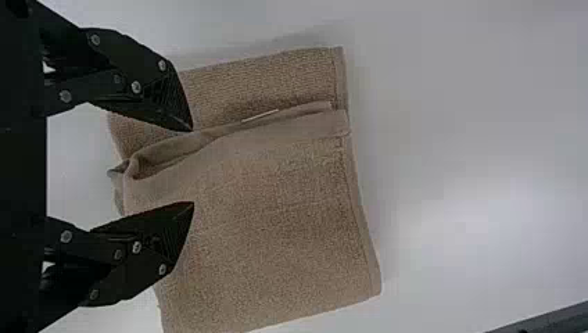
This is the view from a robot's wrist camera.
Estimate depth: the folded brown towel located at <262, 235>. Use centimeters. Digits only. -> 26.2
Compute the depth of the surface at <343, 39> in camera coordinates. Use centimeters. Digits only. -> 24.7
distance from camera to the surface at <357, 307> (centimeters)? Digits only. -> 31.8
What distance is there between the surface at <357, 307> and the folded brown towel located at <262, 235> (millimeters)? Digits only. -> 141
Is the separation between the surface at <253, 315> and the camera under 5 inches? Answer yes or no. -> no
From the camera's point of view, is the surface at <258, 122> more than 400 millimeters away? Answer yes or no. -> no
